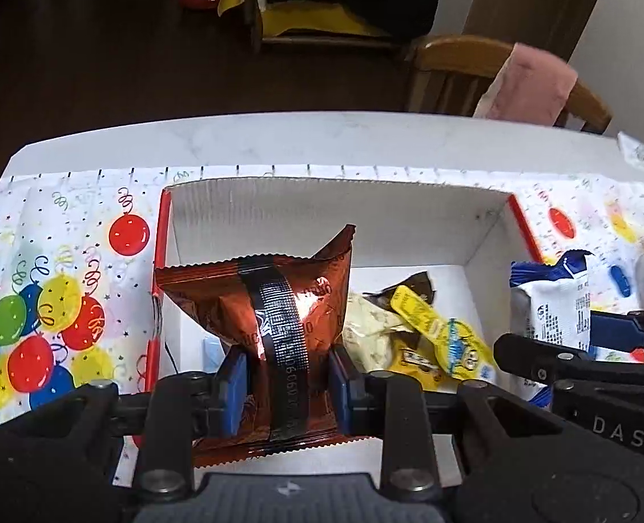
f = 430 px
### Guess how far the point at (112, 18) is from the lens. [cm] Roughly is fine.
Looks like 200 cm.

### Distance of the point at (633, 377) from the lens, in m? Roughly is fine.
About 0.12 m.

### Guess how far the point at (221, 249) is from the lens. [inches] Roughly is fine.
Its depth is about 14 in.

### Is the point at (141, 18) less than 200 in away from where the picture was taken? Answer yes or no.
yes

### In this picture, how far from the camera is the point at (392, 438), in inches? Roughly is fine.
Roughly 3 in.

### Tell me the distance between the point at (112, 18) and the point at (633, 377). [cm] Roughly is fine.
approx 273 cm

